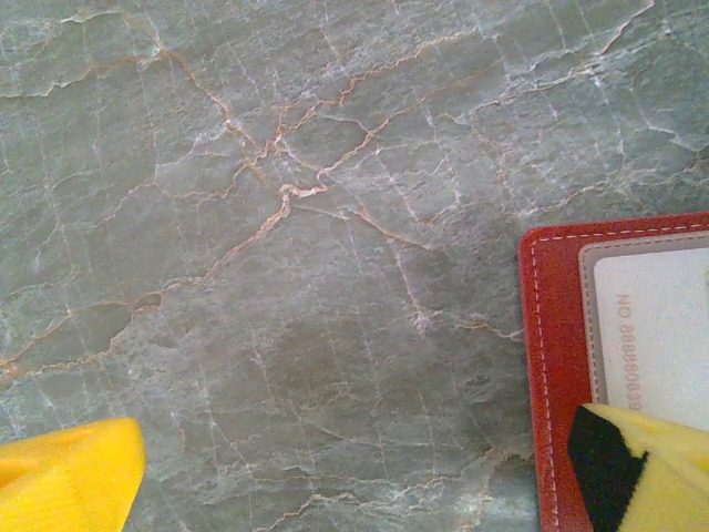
**Give me the depth of point <236, 355>. (in mm)**
134

**Find the depth of point <680, 290>. (in mm)**
100

**I need to know: is point <98, 171> over 300mm from the camera?**
No.

**depth from camera for point <343, 391>
(in mm)**
126

**How far do you reckon point <343, 391> is from point <236, 355>, in mm?**
35

**Give me the range from the camera to point <668, 210>. (in mm)**
106

**So how far away from us is point <548, 235> in this picture, in mm?**
111

